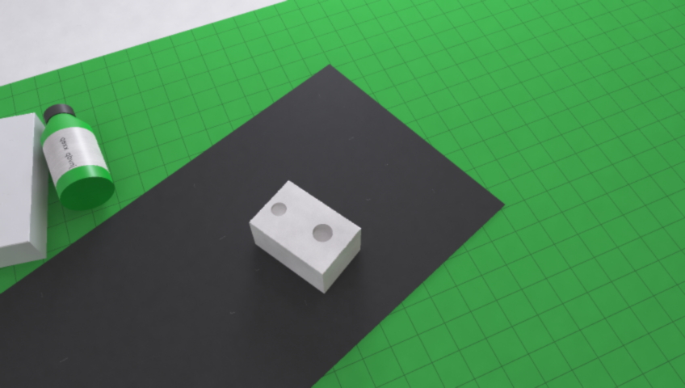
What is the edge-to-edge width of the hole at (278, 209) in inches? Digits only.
0.6

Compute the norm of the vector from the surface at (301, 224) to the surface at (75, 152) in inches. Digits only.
9.1

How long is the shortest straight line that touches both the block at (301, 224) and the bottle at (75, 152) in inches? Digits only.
5.9

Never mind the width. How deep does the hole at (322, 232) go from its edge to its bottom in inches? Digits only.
0.3

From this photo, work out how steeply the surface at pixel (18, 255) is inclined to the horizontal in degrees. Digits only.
90

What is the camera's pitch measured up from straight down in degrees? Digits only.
31

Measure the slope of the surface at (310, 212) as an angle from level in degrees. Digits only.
0

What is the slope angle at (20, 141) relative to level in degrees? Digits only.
0

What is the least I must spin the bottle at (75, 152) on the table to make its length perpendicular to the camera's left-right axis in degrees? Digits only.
27

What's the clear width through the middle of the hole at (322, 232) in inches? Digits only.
0.7

